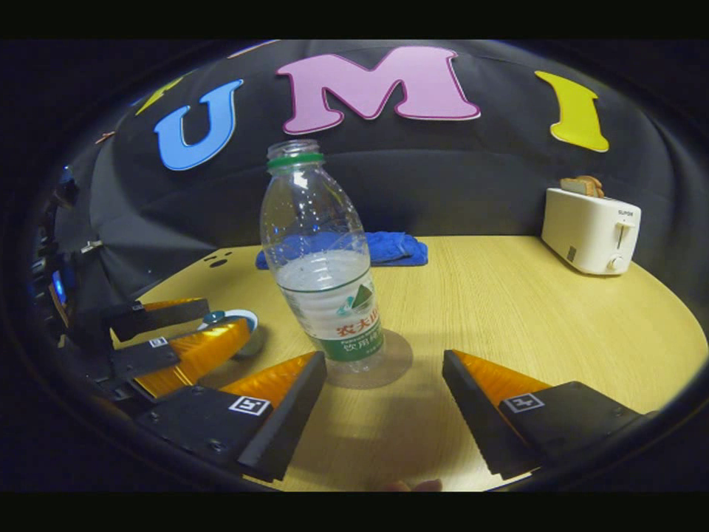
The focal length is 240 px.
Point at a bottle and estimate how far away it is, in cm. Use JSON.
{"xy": [313, 241], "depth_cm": 14.1}
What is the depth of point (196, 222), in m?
0.570
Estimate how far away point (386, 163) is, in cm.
49.2
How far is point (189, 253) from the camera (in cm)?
60.0
